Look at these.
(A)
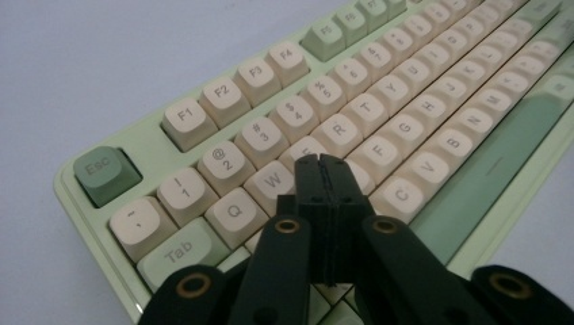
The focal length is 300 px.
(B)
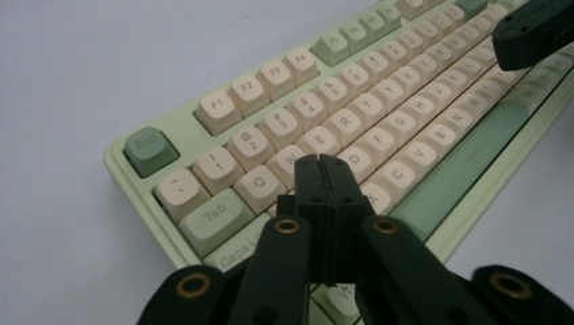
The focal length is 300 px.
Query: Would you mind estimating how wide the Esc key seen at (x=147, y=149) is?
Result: 19 mm
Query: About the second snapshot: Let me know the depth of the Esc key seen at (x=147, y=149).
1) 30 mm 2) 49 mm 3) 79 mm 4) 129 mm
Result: 4
